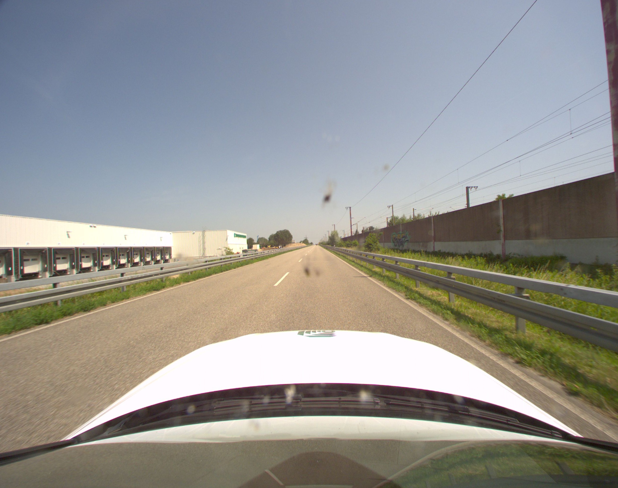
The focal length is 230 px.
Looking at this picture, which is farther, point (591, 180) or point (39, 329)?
point (591, 180)

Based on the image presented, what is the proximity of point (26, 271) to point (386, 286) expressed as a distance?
48.0 metres

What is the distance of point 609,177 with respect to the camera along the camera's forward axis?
7.99 meters

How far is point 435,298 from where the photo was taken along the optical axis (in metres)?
6.21

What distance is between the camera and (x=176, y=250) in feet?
221

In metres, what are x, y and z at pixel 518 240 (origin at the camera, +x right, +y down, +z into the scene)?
(10.35, -0.13, 11.65)

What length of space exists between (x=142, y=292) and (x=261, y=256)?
20716 millimetres

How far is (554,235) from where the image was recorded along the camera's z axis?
9900mm

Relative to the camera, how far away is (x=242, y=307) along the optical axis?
5609 mm

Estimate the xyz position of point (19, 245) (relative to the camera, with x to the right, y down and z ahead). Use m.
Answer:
(-39.14, 0.40, 30.82)

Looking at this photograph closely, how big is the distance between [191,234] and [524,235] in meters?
72.7

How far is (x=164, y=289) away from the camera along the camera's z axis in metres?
8.59

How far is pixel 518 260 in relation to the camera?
10.5 meters

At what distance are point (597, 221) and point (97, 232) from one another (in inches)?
2397

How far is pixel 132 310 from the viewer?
18.6ft

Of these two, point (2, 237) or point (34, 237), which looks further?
point (34, 237)

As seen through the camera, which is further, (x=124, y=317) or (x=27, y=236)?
(x=27, y=236)

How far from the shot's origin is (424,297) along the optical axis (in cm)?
597

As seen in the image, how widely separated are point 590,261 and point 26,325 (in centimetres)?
1655

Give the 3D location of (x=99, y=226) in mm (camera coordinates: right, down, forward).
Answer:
(-40065, -2919, 43351)

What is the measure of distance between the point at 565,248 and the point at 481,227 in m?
4.95

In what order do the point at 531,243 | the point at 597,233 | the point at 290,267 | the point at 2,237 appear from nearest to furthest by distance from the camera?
the point at 597,233 → the point at 531,243 → the point at 290,267 → the point at 2,237

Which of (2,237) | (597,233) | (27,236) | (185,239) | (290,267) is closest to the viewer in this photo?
(597,233)
